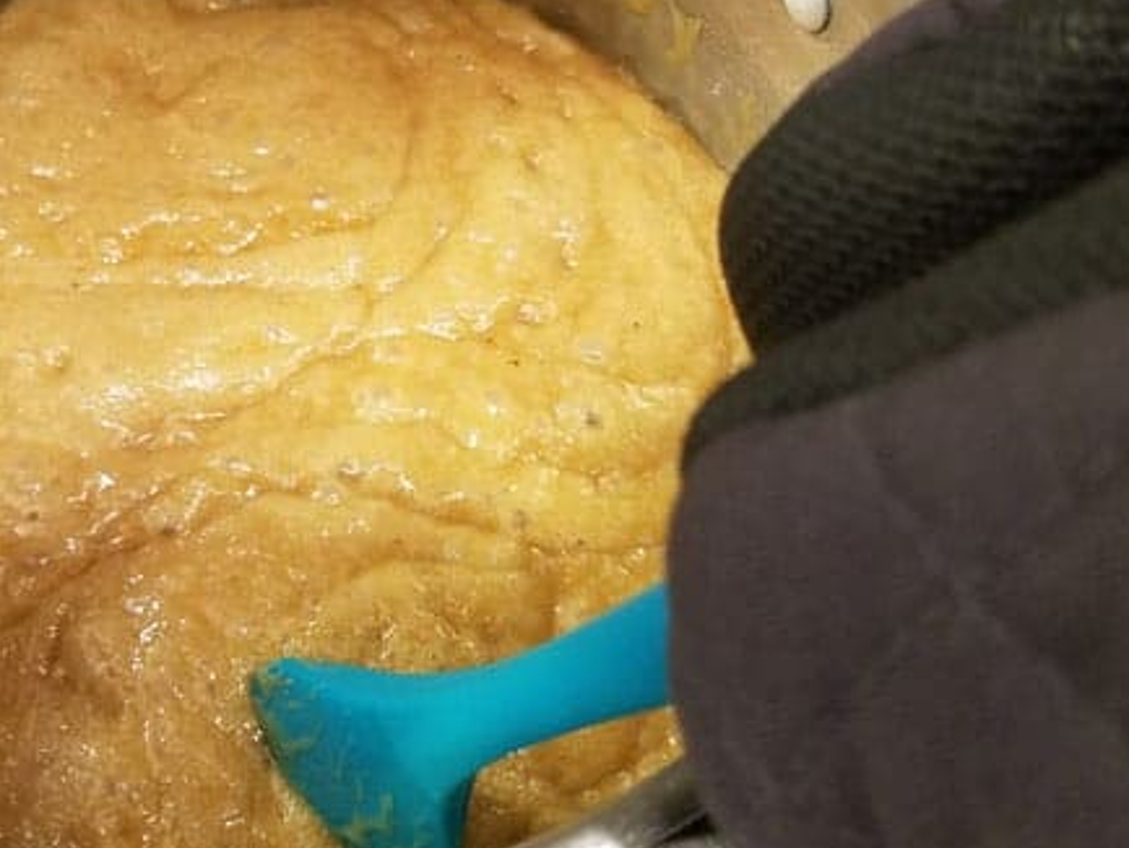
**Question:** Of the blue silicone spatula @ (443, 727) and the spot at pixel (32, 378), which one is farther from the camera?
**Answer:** the spot at pixel (32, 378)

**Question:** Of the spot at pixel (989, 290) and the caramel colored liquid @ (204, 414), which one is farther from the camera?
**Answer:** the caramel colored liquid @ (204, 414)

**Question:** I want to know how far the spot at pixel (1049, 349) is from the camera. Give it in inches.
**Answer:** 12.6 in

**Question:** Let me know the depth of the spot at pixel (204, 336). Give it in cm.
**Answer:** 58.3 cm

